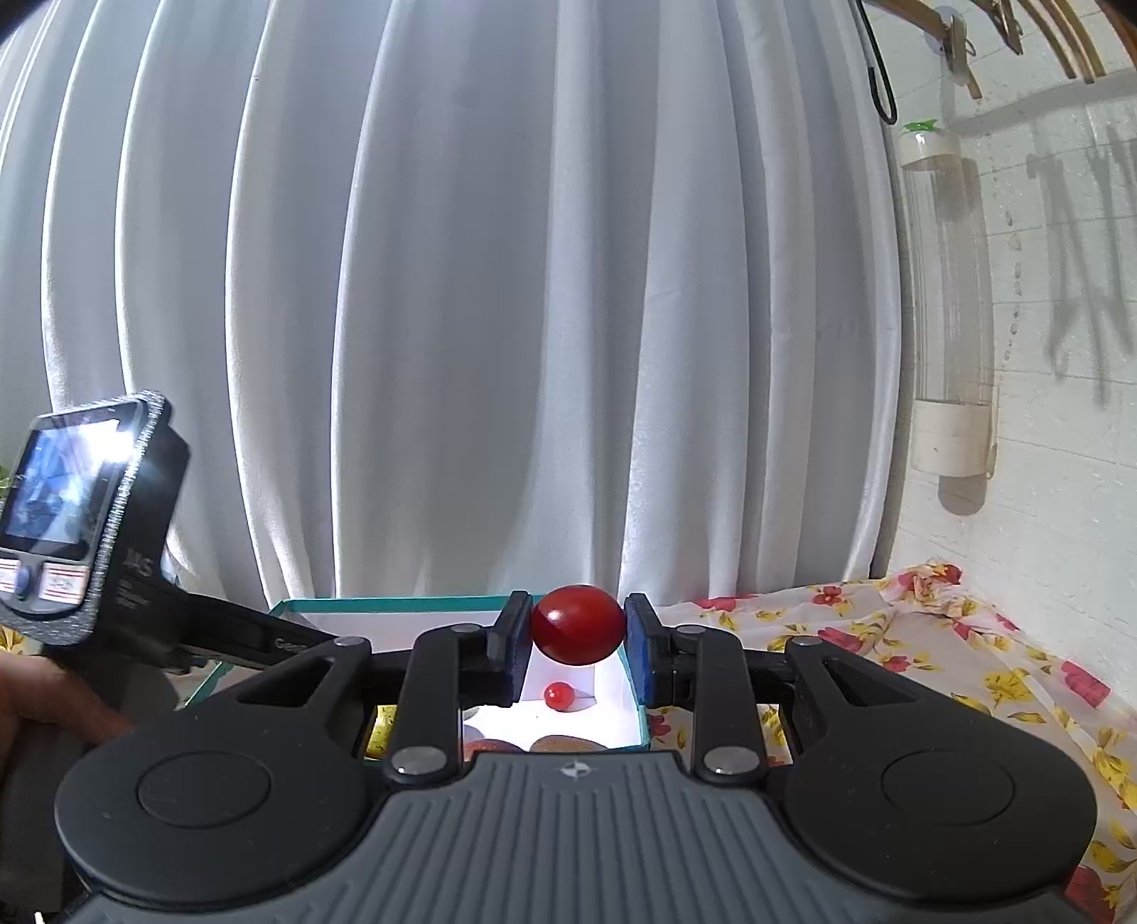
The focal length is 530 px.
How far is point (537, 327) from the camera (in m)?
0.559
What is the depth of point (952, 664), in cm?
42.8
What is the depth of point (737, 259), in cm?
54.0
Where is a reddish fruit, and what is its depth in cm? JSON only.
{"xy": [578, 623], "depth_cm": 12.7}
